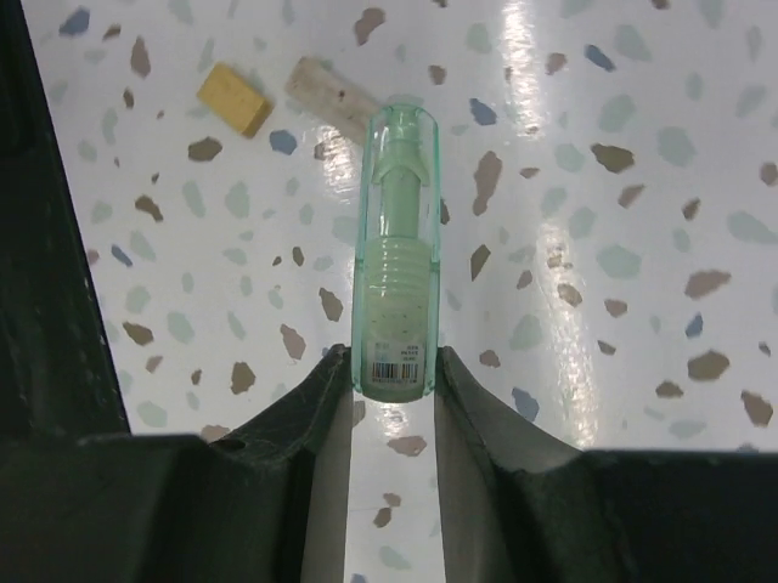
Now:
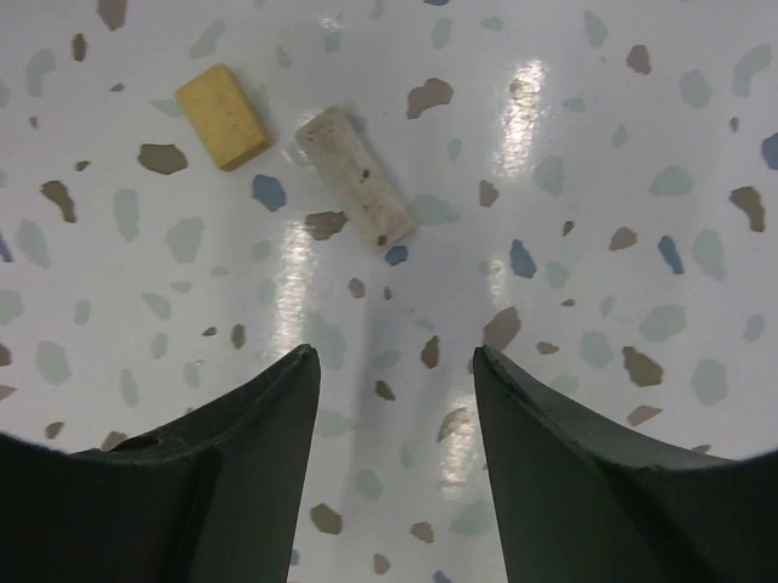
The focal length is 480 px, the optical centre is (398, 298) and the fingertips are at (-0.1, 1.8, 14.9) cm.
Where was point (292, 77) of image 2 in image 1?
[270, 54]
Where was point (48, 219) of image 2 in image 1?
[145, 225]
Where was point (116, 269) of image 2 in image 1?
[199, 241]
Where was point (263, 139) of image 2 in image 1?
[263, 101]
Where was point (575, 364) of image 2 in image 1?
[558, 176]
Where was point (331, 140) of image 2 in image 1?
[309, 81]
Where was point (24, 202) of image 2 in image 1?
[127, 219]
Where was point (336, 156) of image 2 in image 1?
[316, 90]
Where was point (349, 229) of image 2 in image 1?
[347, 140]
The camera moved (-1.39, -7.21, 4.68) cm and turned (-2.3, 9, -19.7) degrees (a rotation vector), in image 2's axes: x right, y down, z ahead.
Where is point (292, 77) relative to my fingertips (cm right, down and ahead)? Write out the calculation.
Same point in image 1: (270, 54)
Lens distortion: small
Corrected for the turn = (270, 54) rotated by (2.3, -9, 19.7) degrees = (284, -26)
Disparity in y = -26 − 77 = -103 px
Pixels from centre = -26 − 298 = -324 px
Depth = (focal length × move down − pixels from centre × move ahead) / disparity = (480 × (-7.21) − (-324) × 4.68) / (-103) = (-3460.8 − (-1516.32)) / (-103) = -1944.48 / (-103) = 18.9 cm
Right of the camera ≈ -4.2 cm
Down from the camera ≈ -8.8 cm
Offset = (right, down, depth) − fingertips = (-4.2, -8.8, 18.9) − (-0.1, 1.8, 14.9) = (-4.1, -10.6, 4.0) cm
Between the fingers? no
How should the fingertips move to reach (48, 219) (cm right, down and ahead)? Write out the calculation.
Same point in image 1: (145, 225)
Lens distortion: small
Corrected for the turn = (145, 225) rotated by (2.3, -9, 19.7) degrees = (86, 93)
Disparity in y = 93 − 219 = -126 px
Pixels from centre = 93 − 298 = -205 px
Depth = (focal length × move down − pixels from centre × move ahead) / disparity = (480 × (-7.21) − (-205) × 4.68) / (-126) = (-3460.8 − (-959.4)) / (-126) = -2501.4 / (-126) = 19.9 cm
Right of the camera ≈ -14.8 cm
Down from the camera ≈ -3.3 cm
Offset = (right, down, depth) − fingertips = (-14.8, -3.3, 19.9) − (-0.1, 1.8, 14.9) = (-14.7, -5.1, 5.0) cm
Between the fingers? no
